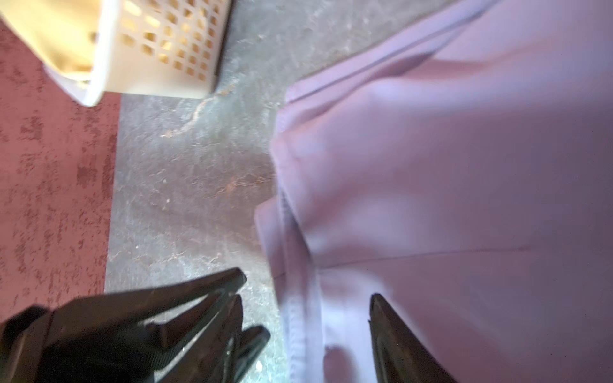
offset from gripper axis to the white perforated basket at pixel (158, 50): 124 millimetres to the left; 104 millimetres up
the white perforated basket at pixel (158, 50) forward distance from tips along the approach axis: 148 millimetres
